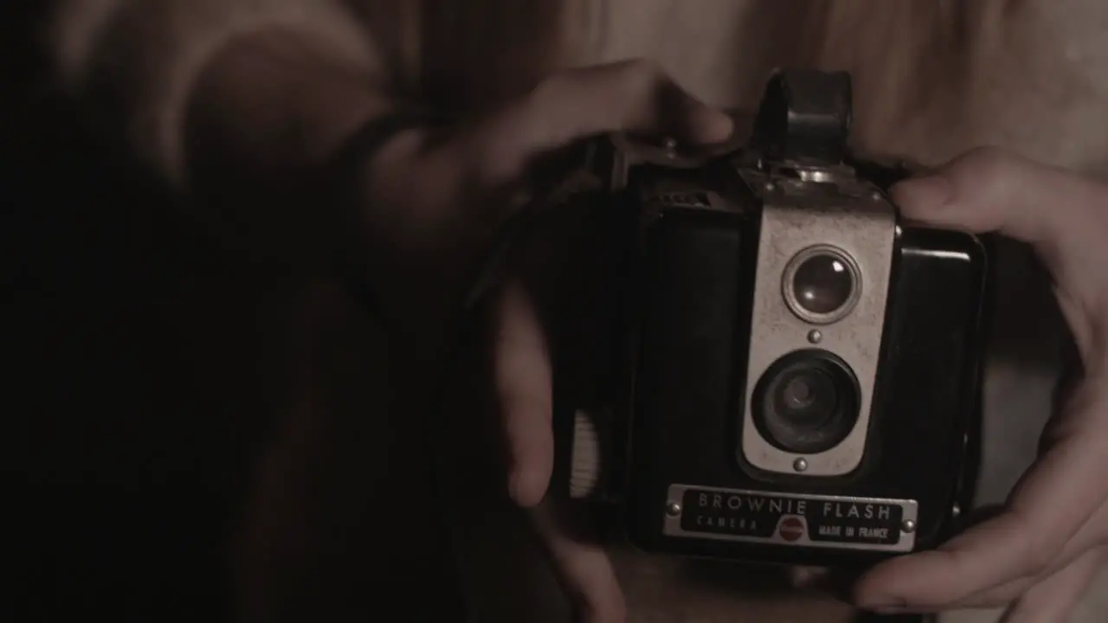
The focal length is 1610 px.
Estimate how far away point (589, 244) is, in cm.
40.5
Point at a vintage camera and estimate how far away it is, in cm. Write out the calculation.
Pixel: (795, 350)
Edges: (775, 73), (814, 562)
Size in the image = √((814 - 775)² + (562 - 73)²) = 491 px
Physical size ≈ 11.7 cm
Distance = focal length × physical size / size in the image = 1610 × 11.7 / 491 = 38.4 cm
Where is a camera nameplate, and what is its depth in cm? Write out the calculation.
Pixel: (791, 517)
Edges: (663, 509), (915, 527)
Size in the image = √((915 - 663)² + (527 - 509)²) = 253 px
Physical size ≈ 6.1 cm
Distance = focal length × physical size / size in the image = 1610 × 6.1 / 253 = 38.8 cm
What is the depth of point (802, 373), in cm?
38.8
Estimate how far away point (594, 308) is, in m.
0.410
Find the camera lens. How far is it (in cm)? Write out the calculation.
Pixel: (807, 401)
Edges: (758, 428), (853, 375)
Size in the image = √((853 - 758)² + (428 - 375)²) = 109 px
Physical size ≈ 2.6 cm
Distance = focal length × physical size / size in the image = 1610 × 2.6 / 109 = 38.4 cm
